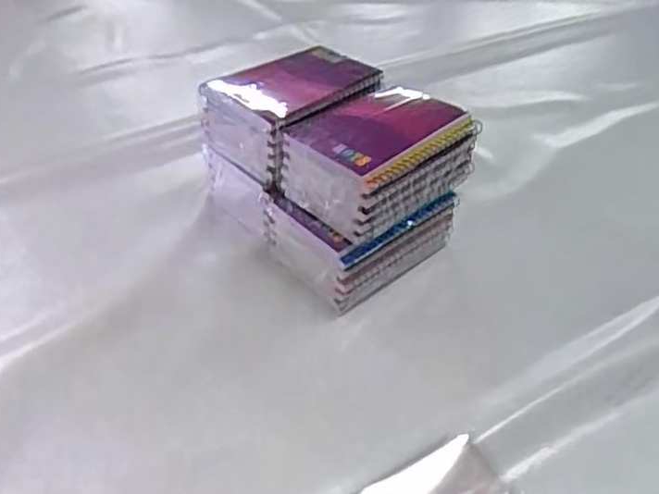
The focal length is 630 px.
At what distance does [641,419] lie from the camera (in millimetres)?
400

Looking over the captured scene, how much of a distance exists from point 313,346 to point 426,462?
12.8 cm

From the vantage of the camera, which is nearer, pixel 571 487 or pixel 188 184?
pixel 571 487

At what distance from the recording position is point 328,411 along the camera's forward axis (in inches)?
16.63

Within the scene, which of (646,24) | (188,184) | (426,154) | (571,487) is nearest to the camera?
(571,487)

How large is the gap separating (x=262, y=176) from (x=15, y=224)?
0.23m

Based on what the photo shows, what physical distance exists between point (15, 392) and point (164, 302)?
0.399 feet

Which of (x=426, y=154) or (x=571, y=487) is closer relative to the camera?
(x=571, y=487)

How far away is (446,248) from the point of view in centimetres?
56.0

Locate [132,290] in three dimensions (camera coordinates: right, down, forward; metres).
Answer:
(-0.159, 0.036, 0.520)

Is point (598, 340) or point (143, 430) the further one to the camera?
point (598, 340)

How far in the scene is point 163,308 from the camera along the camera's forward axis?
503mm

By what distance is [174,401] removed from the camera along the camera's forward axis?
1.431 ft

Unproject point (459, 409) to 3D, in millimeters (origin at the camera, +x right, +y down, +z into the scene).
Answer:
(89, 111, 429)

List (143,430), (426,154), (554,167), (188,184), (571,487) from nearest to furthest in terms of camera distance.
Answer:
(571,487) → (143,430) → (426,154) → (188,184) → (554,167)

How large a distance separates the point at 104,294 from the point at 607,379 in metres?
0.39

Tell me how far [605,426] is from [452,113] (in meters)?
0.26

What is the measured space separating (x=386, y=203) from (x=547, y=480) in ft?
0.69

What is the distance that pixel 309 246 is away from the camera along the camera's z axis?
1.618 feet

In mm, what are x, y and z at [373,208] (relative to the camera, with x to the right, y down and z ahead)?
(31, -27, 448)

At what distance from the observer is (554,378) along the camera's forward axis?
17.55 inches

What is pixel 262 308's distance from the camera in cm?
49.5

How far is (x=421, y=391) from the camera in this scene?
438 millimetres
